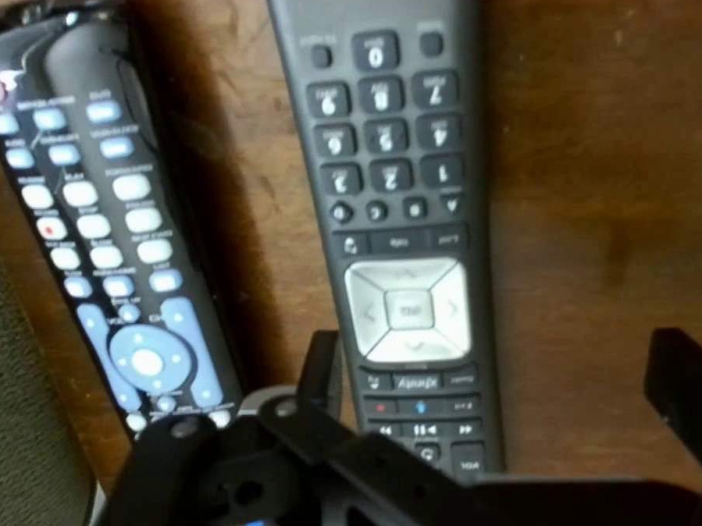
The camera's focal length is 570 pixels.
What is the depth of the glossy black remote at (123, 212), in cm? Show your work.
True size: about 4.4 cm
Opposite edges: (37, 238), (180, 195)
Size in pixels = sqrt((180 - 37)^2 + (238 - 195)^2) = 149 px
Distance = focal length * true size / size in pixels = 570 * 4.4 / 149 = 16.8 cm
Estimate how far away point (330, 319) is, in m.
0.200
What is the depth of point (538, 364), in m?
0.198
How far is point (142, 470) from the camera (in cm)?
9.6
